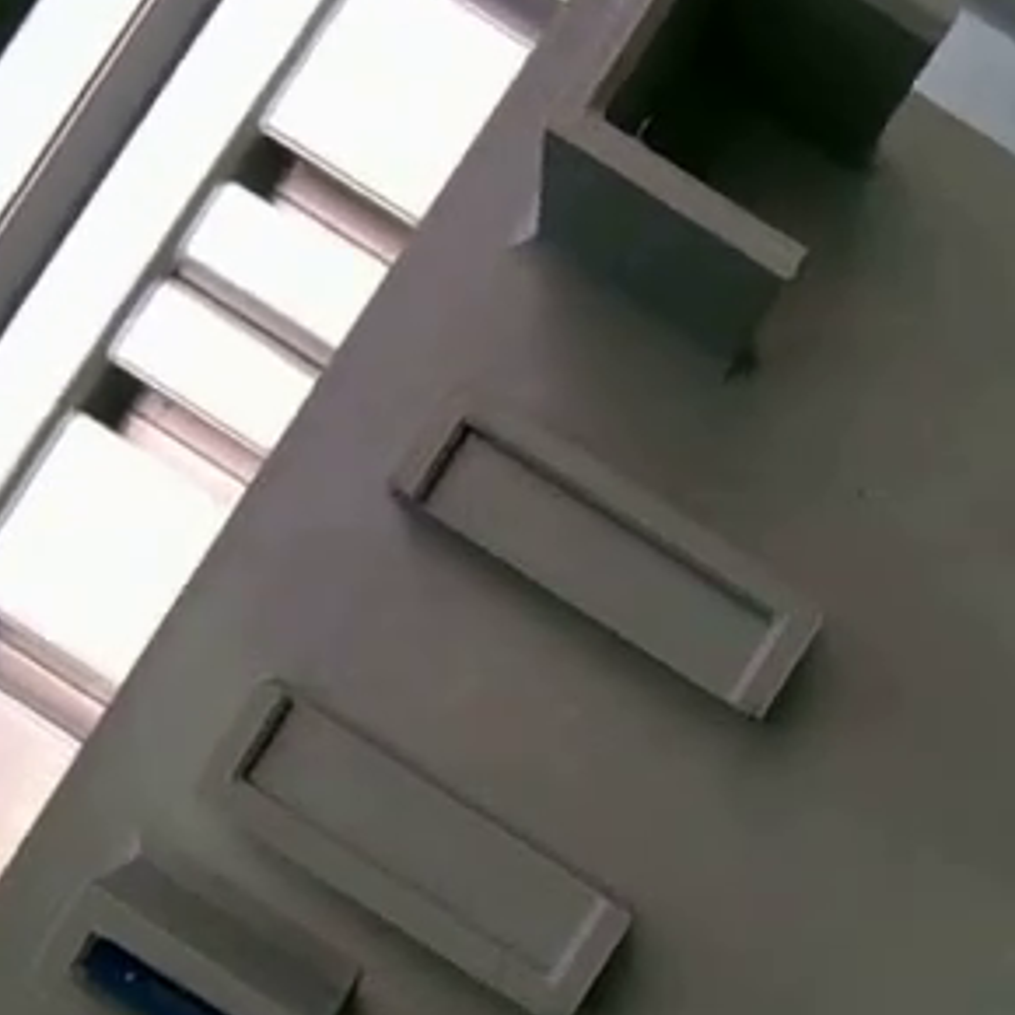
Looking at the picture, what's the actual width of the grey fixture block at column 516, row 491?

I'd put it at 1.8 cm.

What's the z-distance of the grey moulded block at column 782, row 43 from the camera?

17.4 cm, roughly.

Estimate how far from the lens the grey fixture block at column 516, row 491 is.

I'd say 18.2 cm.

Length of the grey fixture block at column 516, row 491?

I make the grey fixture block at column 516, row 491 about 5.6 cm.

